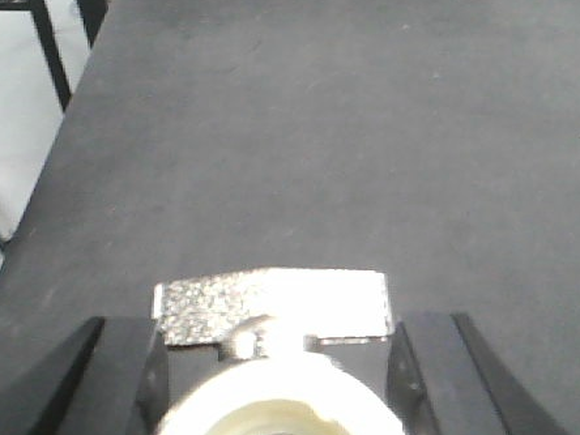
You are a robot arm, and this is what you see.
How far does the camera sit from the belt seen at (x=388, y=123)? In centimetres, please. A rough figure will do. Say it as you would aloud. Sixty-eight centimetres.
What's the depth to the silver butterfly handle seen at (x=272, y=303)? In centimetres, please. A rough figure will do. Say it as you would aloud. Fourteen centimetres.
Can you measure the surface at (x=293, y=372) to the silver butterfly handle seen at (x=272, y=303)? In centimetres, please. A rough figure will do. Say it as you would aloud. Three centimetres.
Depth estimate for the surface at (x=312, y=421), please. In centimetres, please. A rough figure will do. Say it as you would aloud. Ten centimetres.
